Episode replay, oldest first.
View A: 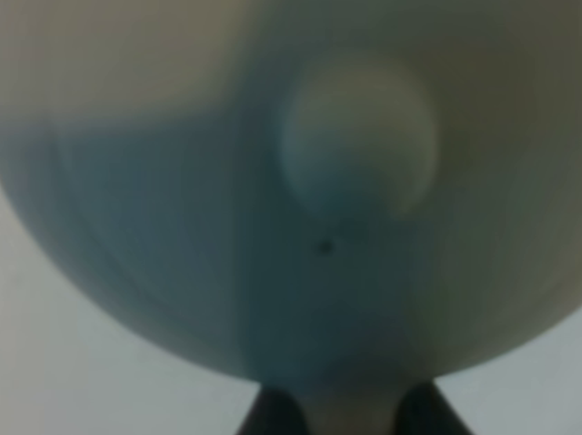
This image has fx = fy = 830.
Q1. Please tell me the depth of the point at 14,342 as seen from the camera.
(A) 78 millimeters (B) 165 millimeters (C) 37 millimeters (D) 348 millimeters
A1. (B)

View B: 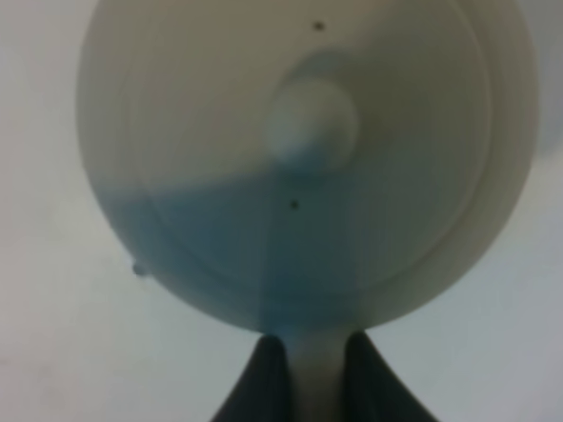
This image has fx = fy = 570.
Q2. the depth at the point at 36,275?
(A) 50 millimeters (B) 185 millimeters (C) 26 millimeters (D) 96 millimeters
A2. (B)

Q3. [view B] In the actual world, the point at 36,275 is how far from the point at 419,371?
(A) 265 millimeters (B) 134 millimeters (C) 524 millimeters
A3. (B)

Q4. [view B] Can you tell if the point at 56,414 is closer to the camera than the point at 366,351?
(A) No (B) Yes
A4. (A)

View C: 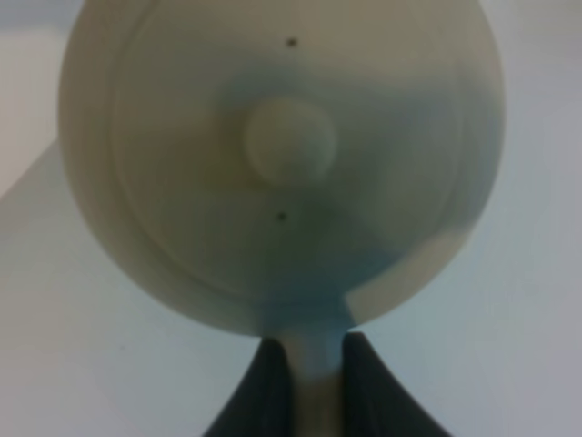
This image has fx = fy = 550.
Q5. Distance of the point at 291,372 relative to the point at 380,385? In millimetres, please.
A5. 18 millimeters

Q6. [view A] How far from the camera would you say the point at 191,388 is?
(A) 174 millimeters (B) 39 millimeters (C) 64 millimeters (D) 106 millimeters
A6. (A)

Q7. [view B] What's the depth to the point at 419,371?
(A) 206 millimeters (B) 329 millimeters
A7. (A)

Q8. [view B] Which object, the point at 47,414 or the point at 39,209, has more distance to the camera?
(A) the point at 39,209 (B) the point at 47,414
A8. (B)

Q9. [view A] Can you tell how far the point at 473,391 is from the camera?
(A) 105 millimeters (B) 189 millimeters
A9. (B)

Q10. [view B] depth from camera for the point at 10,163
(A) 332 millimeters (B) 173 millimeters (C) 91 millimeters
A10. (B)

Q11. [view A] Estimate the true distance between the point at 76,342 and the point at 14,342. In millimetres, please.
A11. 12 millimeters

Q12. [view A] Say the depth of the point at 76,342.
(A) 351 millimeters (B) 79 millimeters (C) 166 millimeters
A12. (C)

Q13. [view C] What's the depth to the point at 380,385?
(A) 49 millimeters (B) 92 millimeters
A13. (B)

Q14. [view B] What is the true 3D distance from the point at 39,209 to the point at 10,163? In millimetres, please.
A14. 16 millimeters

